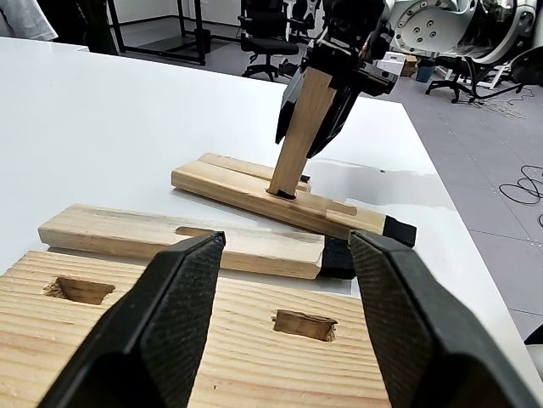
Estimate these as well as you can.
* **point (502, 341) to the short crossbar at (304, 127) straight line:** 8.6 inches
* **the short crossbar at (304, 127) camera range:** 8.3 inches
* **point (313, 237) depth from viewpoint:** 8.5 inches
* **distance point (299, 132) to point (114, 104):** 14.2 inches
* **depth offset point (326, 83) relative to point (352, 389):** 2.3 inches
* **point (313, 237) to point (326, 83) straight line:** 4.7 inches
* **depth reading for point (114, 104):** 16.2 inches
